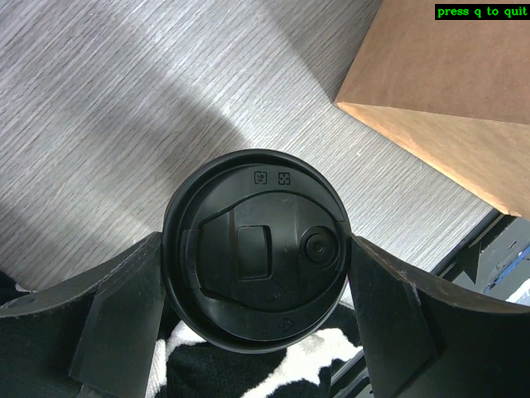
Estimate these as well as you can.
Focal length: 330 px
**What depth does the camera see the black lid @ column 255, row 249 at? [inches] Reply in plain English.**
The z-distance from the camera to the black lid @ column 255, row 249 is 5.1 in.

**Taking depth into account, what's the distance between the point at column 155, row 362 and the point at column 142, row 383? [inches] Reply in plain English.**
From the point at column 155, row 362 to the point at column 142, row 383 it is 3.3 in.

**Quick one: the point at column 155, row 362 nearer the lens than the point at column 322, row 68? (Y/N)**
Y

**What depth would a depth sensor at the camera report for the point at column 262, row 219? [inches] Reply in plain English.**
From where the picture was taken, the point at column 262, row 219 is about 5.2 in away.

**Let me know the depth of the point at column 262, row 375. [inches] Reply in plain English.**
Along the camera's viewing axis, the point at column 262, row 375 is 8.4 in out.

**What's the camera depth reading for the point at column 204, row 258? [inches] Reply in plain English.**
The distance between the lens and the point at column 204, row 258 is 5.0 in.

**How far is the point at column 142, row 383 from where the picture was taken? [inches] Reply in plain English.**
The z-distance from the camera to the point at column 142, row 383 is 4.4 in.

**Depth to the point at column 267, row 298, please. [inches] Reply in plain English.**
The depth of the point at column 267, row 298 is 5.1 in.

